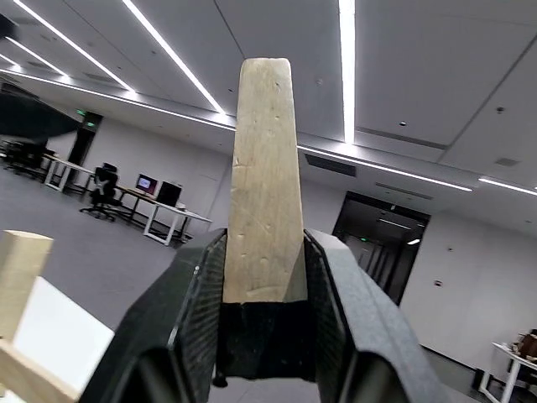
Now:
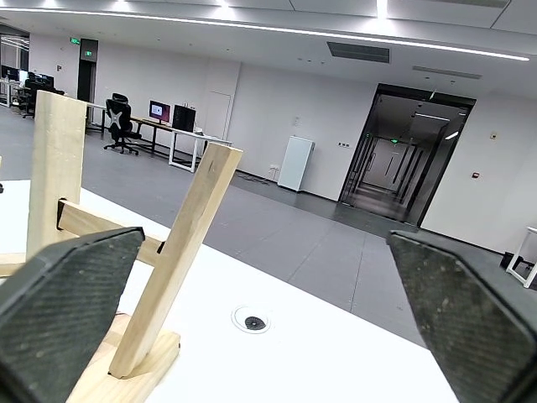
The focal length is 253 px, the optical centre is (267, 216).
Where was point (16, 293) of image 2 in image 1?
on the gripper
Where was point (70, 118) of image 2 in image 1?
[29, 256]
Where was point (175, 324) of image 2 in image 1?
out of view
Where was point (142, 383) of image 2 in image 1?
out of view
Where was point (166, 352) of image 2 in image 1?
out of view
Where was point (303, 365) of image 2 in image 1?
out of view
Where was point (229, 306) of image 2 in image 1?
out of view
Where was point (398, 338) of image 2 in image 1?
out of view
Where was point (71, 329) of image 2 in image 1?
on the gripper
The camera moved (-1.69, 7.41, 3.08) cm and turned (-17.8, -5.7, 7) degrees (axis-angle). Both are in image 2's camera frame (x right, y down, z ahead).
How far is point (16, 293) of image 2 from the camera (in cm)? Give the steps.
In image 1: it moves with the camera, so can't triangulate
Depth ≈ 5.0 cm
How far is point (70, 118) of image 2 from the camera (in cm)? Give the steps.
In image 1: (29, 256)
Lens distortion: small
Without the rotation = (29, 256) rotated by (17.8, 5.7, -7) degrees = (77, 202)
Parallax in y = 202 - 118 = 84 px
Pixels from centre = 202 - 216 = -14 px
Depth = (focal length · move down - pixels from centre · move ahead) / parallax = (253 · 7.41 - (-14) · 3.08) / 84 = (1874.73 - (-43.12)) / 84 = 1917.85 / 84 = 22.8 cm
